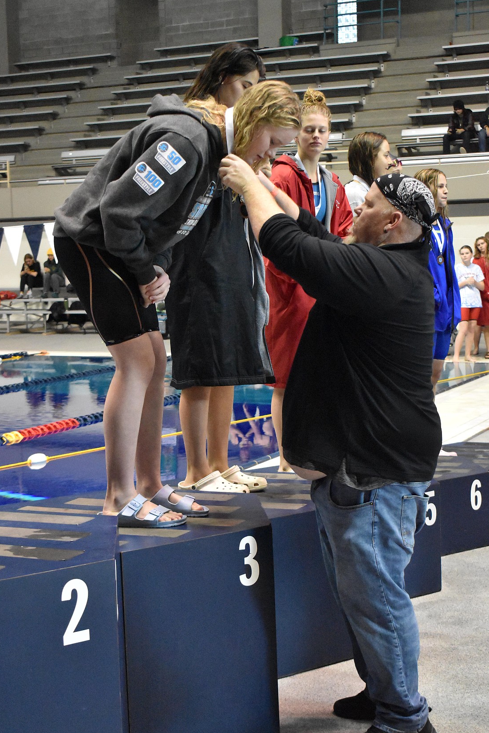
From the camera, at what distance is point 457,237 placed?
11.6 meters

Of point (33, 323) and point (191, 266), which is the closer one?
point (191, 266)

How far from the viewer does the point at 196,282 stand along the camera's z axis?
98.4 inches

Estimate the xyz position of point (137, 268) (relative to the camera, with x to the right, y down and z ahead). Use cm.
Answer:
(-27, -25, 196)

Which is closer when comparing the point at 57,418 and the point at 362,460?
the point at 362,460

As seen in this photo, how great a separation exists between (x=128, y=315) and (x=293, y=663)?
1064mm

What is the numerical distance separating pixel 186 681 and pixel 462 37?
17.6 m

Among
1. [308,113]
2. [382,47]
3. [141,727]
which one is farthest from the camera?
[382,47]

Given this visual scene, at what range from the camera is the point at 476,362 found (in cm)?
912

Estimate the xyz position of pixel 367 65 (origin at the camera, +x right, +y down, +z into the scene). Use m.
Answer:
(2.69, -6.60, 16.94)

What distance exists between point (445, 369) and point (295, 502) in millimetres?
6664

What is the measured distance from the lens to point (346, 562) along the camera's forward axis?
5.58ft

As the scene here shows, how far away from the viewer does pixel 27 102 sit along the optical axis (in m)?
19.3

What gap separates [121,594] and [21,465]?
122 inches

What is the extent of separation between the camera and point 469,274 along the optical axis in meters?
9.42

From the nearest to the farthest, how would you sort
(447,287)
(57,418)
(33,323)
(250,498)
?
(250,498), (447,287), (57,418), (33,323)

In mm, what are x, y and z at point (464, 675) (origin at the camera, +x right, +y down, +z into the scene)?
(586, 821, 2043)

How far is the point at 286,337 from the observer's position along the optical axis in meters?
3.06

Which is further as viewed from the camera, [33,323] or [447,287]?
[33,323]

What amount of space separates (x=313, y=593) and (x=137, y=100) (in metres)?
17.5

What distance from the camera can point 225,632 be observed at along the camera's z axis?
1.74 meters

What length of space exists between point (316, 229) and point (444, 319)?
2.04 metres

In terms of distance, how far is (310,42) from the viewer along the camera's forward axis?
18.5 metres
